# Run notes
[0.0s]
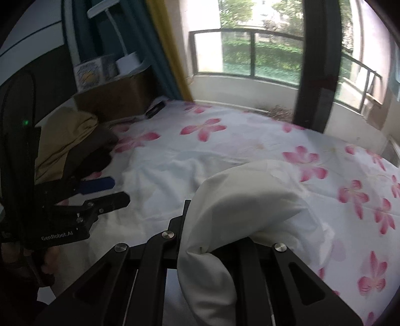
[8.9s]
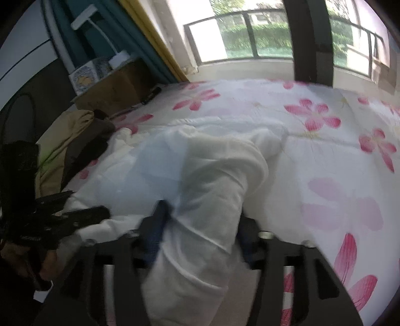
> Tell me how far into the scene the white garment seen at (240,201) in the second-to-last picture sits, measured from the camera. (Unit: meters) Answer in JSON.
{"result_m": 0.077}
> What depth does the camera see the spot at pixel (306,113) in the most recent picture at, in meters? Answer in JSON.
{"result_m": 0.192}
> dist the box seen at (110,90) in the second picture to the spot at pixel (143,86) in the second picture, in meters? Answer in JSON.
{"result_m": 0.114}
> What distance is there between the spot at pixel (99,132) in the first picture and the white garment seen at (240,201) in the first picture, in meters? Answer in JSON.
{"result_m": 0.355}
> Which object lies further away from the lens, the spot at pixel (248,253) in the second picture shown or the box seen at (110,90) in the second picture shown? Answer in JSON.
{"result": "box seen at (110,90) in the second picture shown"}
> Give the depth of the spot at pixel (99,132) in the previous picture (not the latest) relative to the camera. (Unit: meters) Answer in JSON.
{"result_m": 0.302}
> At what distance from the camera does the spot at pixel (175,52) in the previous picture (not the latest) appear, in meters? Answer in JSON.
{"result_m": 0.323}
